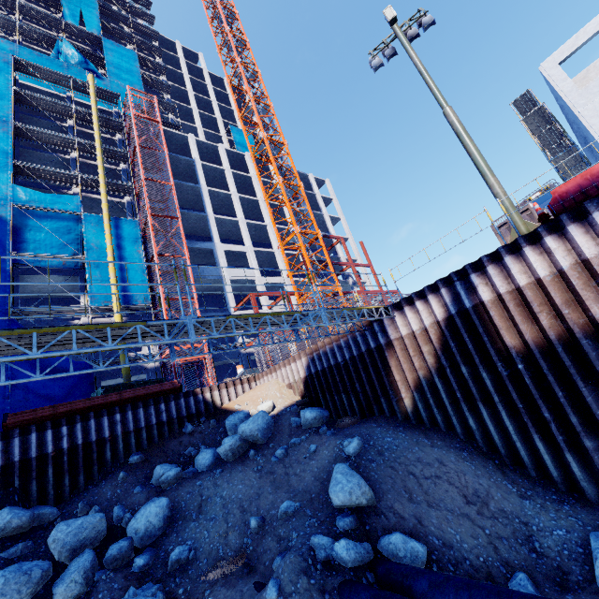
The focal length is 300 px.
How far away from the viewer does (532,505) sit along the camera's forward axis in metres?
7.52

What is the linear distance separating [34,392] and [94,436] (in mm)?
7449

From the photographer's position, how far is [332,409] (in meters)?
13.9

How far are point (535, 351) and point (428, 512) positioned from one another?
5.11 metres

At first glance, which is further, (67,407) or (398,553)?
(67,407)

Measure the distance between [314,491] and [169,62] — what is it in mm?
65293

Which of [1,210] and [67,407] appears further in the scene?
[1,210]

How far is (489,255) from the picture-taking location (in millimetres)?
8906

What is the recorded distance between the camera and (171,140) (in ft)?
122

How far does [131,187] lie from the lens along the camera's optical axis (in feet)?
90.7

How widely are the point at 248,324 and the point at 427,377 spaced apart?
6595 mm

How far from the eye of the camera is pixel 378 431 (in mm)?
10820

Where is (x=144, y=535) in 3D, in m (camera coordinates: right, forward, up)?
(-4.94, 9.55, -7.54)

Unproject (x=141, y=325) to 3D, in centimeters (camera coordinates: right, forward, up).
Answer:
(-309, 587, -50)

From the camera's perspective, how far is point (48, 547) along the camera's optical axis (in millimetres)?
9680

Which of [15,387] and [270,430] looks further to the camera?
[15,387]

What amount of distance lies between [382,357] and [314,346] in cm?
390

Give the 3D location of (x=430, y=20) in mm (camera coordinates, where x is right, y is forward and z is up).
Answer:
(5375, 12242, 11420)

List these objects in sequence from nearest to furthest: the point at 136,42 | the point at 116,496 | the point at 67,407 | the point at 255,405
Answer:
the point at 116,496 < the point at 67,407 < the point at 255,405 < the point at 136,42

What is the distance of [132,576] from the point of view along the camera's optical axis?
8164 mm

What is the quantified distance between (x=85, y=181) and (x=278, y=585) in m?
30.8

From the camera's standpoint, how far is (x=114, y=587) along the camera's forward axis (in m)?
7.75

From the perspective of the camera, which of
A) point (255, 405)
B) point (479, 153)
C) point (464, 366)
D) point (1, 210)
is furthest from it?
point (1, 210)
